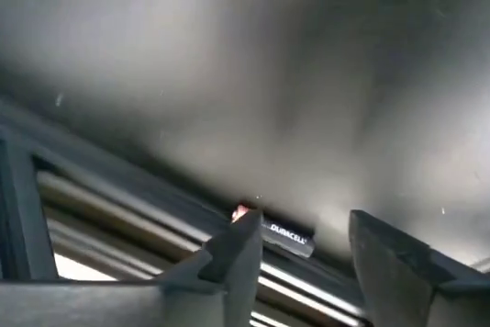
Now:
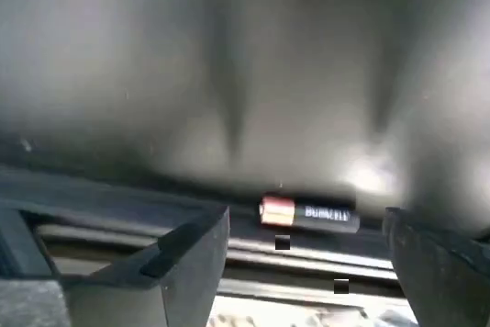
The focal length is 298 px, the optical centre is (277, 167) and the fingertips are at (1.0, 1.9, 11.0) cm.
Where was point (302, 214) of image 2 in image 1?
[267, 227]
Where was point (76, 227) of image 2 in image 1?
[73, 183]
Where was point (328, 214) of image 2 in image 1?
[289, 234]
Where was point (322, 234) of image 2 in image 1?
[278, 253]
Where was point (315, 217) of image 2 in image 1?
[277, 232]
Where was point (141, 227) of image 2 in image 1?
[128, 199]
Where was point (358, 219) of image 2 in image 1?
[313, 247]
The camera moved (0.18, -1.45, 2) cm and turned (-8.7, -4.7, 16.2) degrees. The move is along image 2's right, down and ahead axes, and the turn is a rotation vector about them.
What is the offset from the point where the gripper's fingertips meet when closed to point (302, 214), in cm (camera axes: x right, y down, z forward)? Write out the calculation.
Same point in image 1: (267, 227)
Lens distortion: small
With the camera's turn undone = (267, 227) rotated by (8.7, 4.7, -16.2) degrees = (302, 179)
Shift in y = 179 - 214 = -35 px
Pixels from centre = 179 - 167 = 12 px
Depth = (focal length * move down - pixels from centre * move ahead) / shift = (298 * (-1.45) - 12 * 2) / (-35) = (-432.1 - 24) / (-35) = -456.1 / (-35) = 13.0 cm
Right of the camera = (x - centre x) * depth / focal length = (302 - 277) * 13.0 / 298 = 1.1 cm
Down from the camera = (y - centre y) * depth / focal length = (214 - 167) * 13.0 / 298 = 2.1 cm
From the fingertips = (right, down, depth) - fingertips = (1.1, 2.1, 13.0) - (1.0, 1.9, 11.0) = (0.1, 0.2, 2.0) cm
Is that point where the fingertips would close? no
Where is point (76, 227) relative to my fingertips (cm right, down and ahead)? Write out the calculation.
Same point in image 1: (73, 183)
Lens distortion: small
With the camera's turn undone = (73, 183) rotated by (8.7, 4.7, -16.2) degrees = (114, 188)
Shift in y = 188 - 227 = -39 px
Pixels from centre = 188 - 167 = 21 px
Depth = (focal length * move down - pixels from centre * move ahead) / shift = (298 * (-1.45) - 21 * 2) / (-39) = (-432.1 - 42) / (-39) = -474.1 / (-39) = 12.2 cm
Right of the camera = (x - centre x) * depth / focal length = (76 - 277) * 12.2 / 298 = -8.2 cm
Down from the camera = (y - centre y) * depth / focal length = (227 - 167) * 12.2 / 298 = 2.5 cm
From the fingertips = (right, down, depth) - fingertips = (-8.2, 2.5, 12.2) - (1.0, 1.9, 11.0) = (-9.2, 0.6, 1.2) cm
Is that point where the fingertips would close? no
